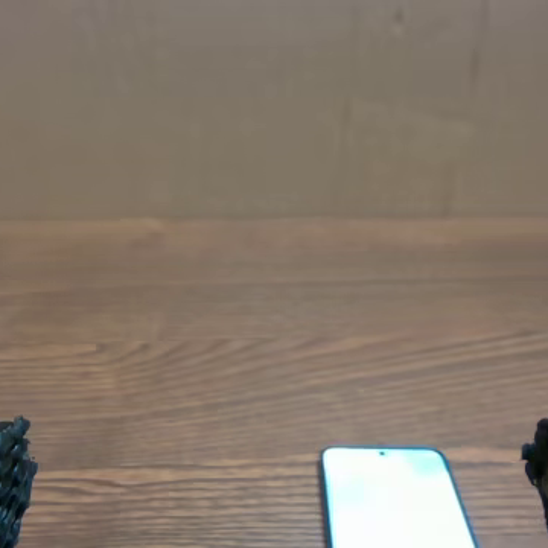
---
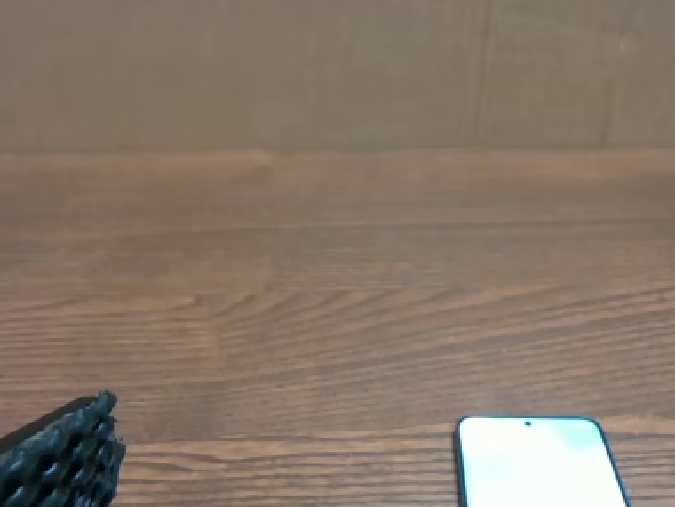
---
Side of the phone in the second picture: right.
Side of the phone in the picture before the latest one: right.
